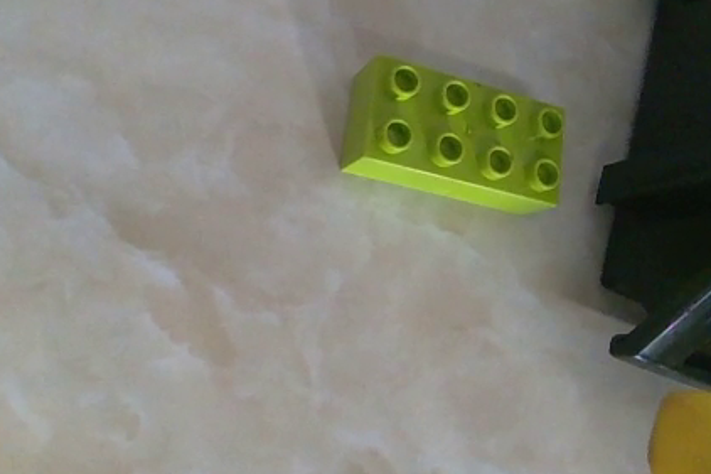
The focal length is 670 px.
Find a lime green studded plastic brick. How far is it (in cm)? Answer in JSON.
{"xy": [433, 132], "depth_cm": 18.9}
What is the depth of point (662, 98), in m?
0.222
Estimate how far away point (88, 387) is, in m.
0.168
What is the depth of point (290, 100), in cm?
19.9
